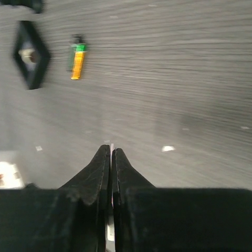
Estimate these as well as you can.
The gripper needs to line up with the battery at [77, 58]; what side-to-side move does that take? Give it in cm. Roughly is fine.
That's 4 centimeters left.
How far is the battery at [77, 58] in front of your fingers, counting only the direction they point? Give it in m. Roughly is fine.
Approximately 0.14 meters.
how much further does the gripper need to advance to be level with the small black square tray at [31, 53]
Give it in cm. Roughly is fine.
I'd say 20 centimeters.
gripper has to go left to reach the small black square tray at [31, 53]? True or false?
true
